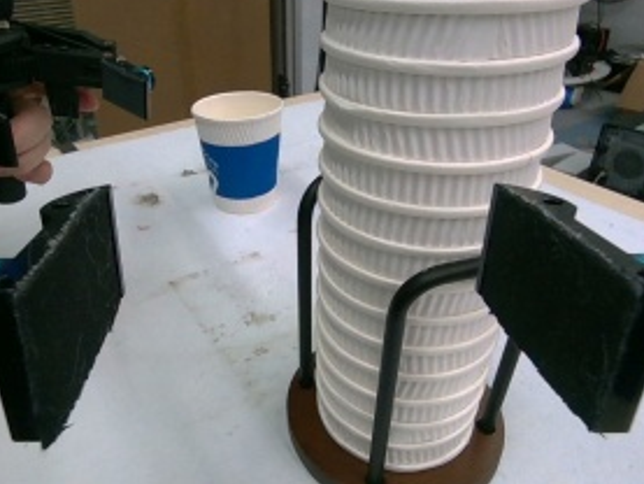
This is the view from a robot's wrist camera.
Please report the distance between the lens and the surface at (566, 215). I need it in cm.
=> 9.2 cm
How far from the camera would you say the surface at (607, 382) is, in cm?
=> 7.6 cm
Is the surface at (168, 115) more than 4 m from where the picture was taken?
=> No
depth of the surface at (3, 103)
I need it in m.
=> 0.274 m
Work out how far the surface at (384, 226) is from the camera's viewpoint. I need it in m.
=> 0.170 m
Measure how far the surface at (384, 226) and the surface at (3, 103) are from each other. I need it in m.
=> 0.243 m
